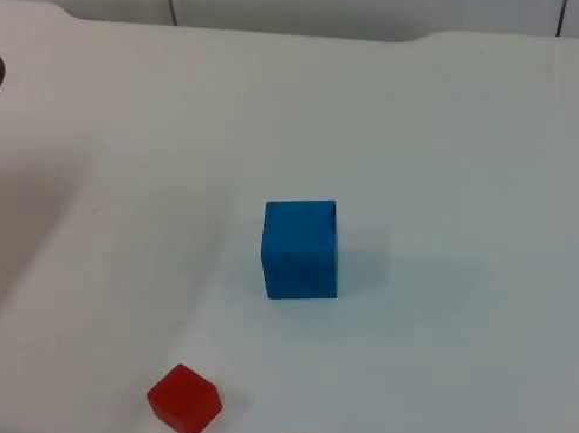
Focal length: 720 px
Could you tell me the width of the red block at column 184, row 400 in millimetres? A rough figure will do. 39
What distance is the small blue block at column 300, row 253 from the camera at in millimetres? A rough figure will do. 470
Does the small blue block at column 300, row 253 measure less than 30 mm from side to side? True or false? false
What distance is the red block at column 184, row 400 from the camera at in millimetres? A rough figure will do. 426
